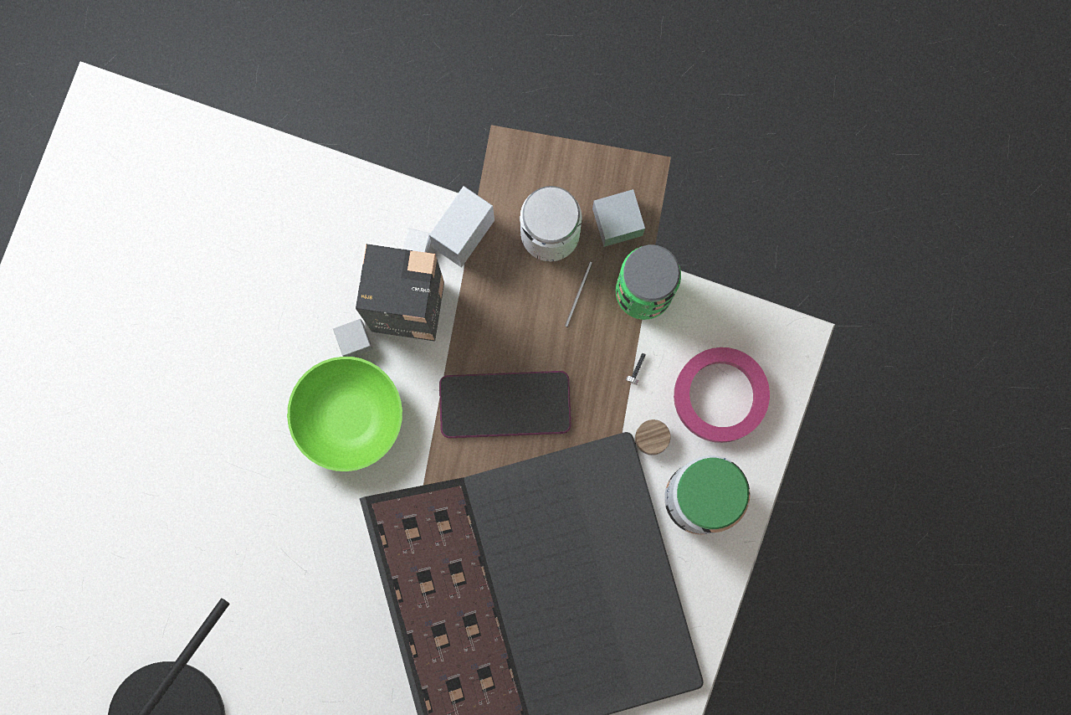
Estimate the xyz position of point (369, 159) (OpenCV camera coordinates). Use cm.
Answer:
(-26.7, -31.8, 282.2)

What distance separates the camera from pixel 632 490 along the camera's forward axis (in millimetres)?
2014

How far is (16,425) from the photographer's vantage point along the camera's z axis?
80.12 inches

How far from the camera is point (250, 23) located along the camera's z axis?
9.343 ft

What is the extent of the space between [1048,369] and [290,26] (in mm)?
1332

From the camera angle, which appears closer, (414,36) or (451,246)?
(451,246)

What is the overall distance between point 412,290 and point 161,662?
52.7 cm

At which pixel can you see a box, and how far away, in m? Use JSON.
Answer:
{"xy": [400, 292], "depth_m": 1.860}

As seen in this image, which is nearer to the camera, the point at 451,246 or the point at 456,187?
the point at 451,246

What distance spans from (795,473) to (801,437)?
0.058 m

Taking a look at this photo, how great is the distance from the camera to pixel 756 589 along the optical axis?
108.03 inches

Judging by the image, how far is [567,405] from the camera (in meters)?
2.029

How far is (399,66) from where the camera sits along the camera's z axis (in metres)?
2.840

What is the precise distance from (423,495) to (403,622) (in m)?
0.158

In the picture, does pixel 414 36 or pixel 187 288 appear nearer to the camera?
pixel 187 288

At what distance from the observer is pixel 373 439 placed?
2025 mm

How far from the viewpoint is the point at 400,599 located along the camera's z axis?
185.7 centimetres

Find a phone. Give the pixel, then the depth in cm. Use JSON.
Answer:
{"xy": [504, 404], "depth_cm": 202.9}

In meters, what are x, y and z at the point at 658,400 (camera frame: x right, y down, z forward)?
(0.142, 0.050, 2.039)
